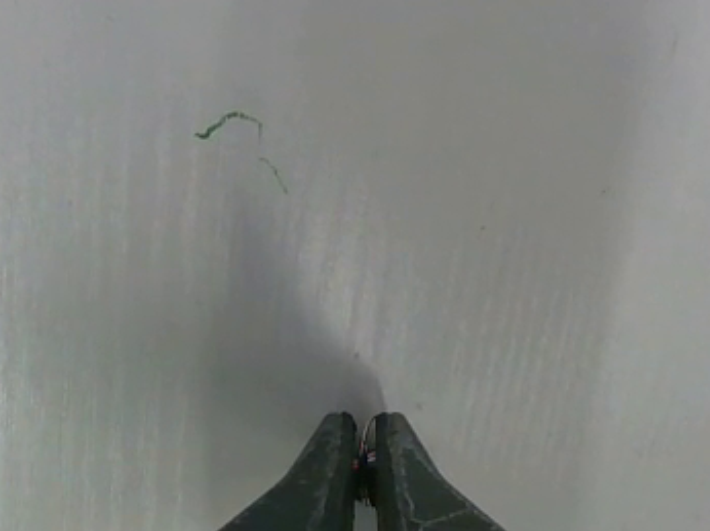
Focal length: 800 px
Input: Which is at a greater distance from the camera, pixel (29, 162) or pixel (604, 56)? Tell me briefly.
Output: It's pixel (604, 56).
Input: For the log: distance between pixel (501, 7) and pixel (604, 56)? (in centimeters) Tell me briefly.
Output: 2.2 cm
Input: is pixel (647, 511) closer than 8 cm to the camera
Return a boolean.
Output: False
Input: How far does the camera sit from pixel (228, 58)? (in centimeters) Tell me briefly.
Output: 13.5 cm from the camera.
Input: Estimate how far from the lens pixel (501, 7) is. (in centimeters) Tell me briefly.
Output: That's 14.4 cm.
Input: how far away is pixel (79, 384) from the camera in this shot
(in centimeters) Tell me briefly.
Output: It's 13.7 cm away.
Input: Give me the depth of pixel (261, 427). (in centimeters) Tell me briefly.
Output: 14.6 cm.
